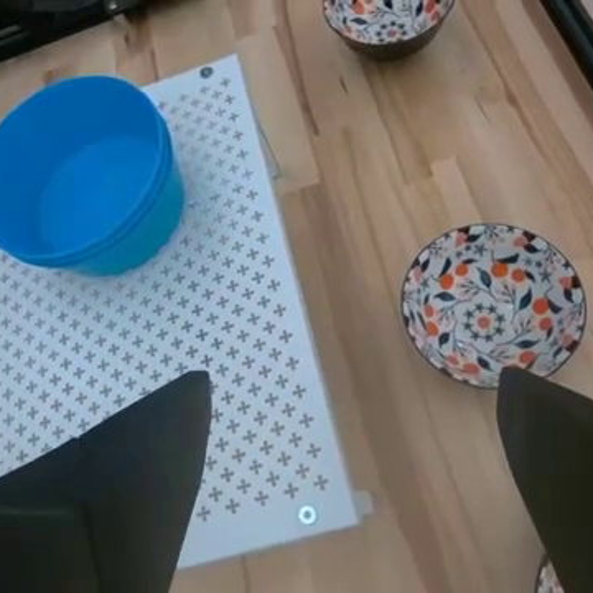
Where does the plain blue mini bowl @ (x=74, y=186) sit laterally compared with the fingertips?
1. 16.2 cm to the left 2. 16.2 cm to the right
Answer: 1
Where does the floral mini bowl @ (x=493, y=307) sit laterally compared with the fingertips?
1. 13.2 cm to the left 2. 13.2 cm to the right
Answer: 2
What depth would a depth sensor at the camera report for the plain blue mini bowl @ (x=74, y=186)?
1. 34.7 cm 2. 75.4 cm 3. 163.8 cm
Answer: 1
The floral mini bowl @ (x=493, y=307): how far in front of the fingers, along the direction the hand points?
1. 28.6 cm 2. 3.9 cm 3. 7.6 cm 4. 14.8 cm
Answer: 1
